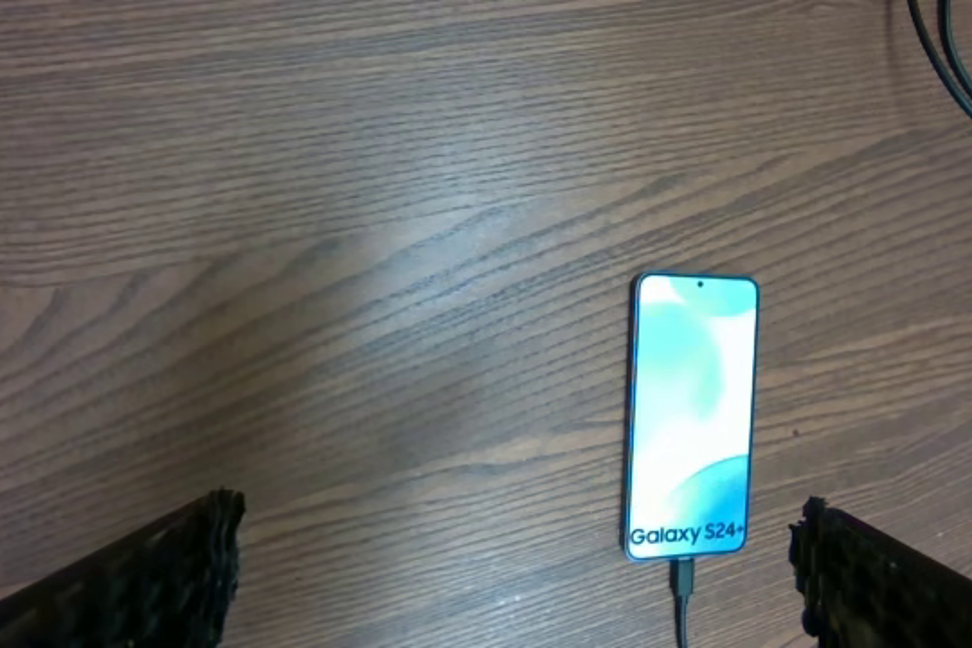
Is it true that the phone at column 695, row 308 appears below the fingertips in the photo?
No.
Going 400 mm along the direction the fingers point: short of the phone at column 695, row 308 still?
No
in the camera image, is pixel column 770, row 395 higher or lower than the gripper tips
Pixel column 770, row 395 is higher in the camera image.
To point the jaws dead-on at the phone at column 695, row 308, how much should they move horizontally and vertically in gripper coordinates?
Move the gripper 93 mm to the right and 61 mm down.
